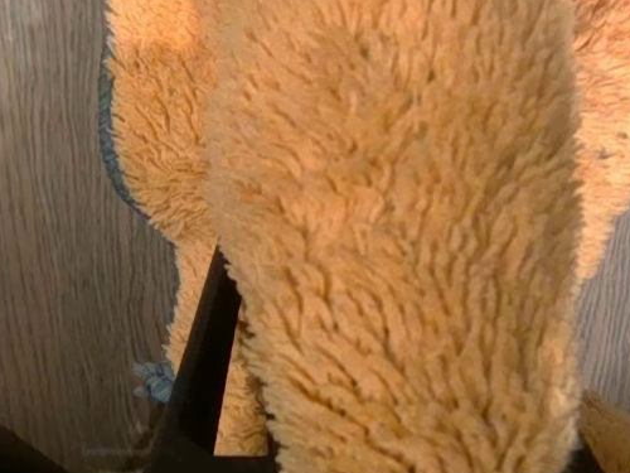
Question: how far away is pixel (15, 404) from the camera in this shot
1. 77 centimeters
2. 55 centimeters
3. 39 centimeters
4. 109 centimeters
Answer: 2

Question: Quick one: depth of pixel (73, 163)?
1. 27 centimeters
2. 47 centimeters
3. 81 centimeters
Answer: 2

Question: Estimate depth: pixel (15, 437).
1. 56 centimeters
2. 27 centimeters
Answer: 1

